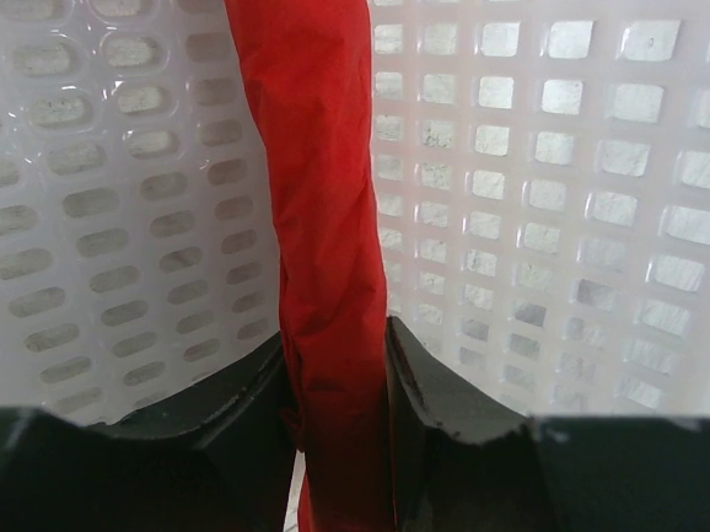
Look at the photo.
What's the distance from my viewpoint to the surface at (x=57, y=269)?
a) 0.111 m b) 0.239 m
a) 0.111 m
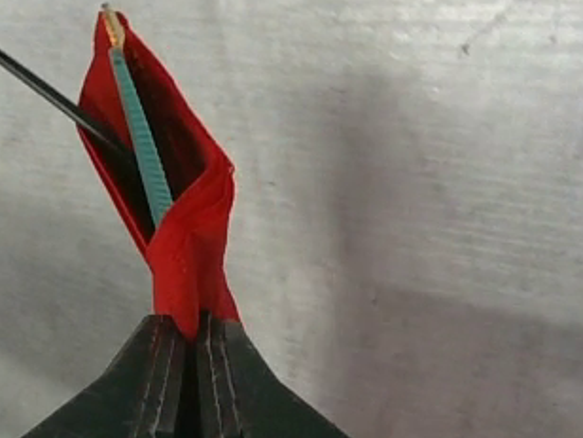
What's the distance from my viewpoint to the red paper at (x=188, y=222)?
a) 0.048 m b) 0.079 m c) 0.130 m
c) 0.130 m
